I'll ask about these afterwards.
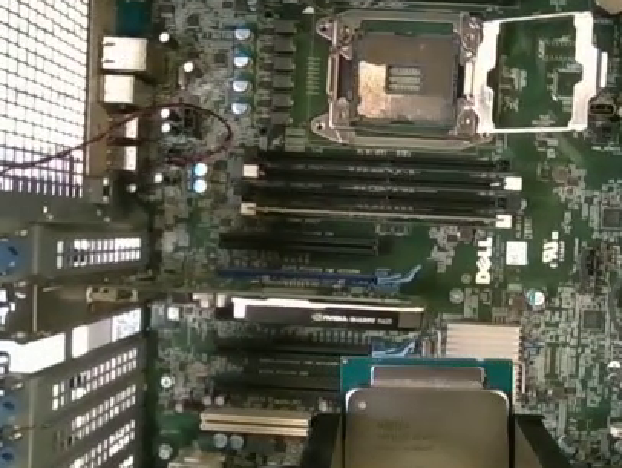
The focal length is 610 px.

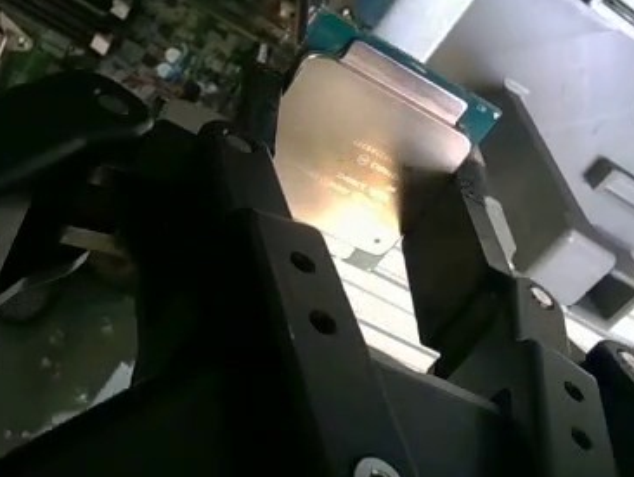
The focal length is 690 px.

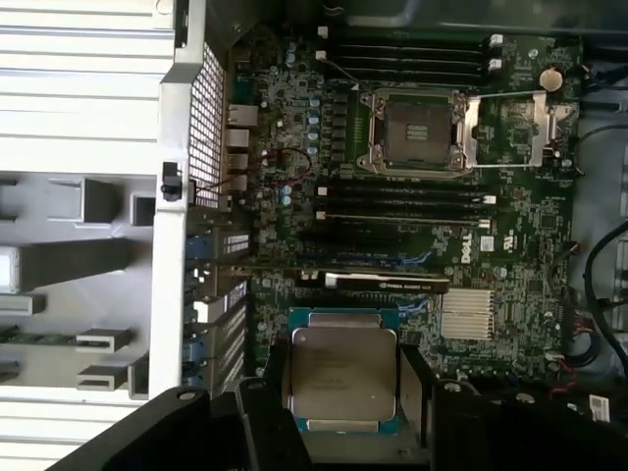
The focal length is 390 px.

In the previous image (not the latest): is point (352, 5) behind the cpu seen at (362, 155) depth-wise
yep

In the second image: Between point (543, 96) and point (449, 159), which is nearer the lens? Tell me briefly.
Looks like point (449, 159).

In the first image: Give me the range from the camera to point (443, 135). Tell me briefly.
Roughly 337 mm.

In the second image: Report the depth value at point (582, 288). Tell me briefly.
Estimated at 262 mm.

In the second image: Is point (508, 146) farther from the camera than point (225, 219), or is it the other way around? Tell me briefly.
Probably point (508, 146).

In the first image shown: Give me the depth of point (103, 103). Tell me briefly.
Somewhere near 338 mm.

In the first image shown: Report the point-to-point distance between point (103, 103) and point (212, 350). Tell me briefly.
About 148 mm, straight-line.

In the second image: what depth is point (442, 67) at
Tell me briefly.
353 mm, roughly.

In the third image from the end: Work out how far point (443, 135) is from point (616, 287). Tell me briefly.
Roughly 130 mm.

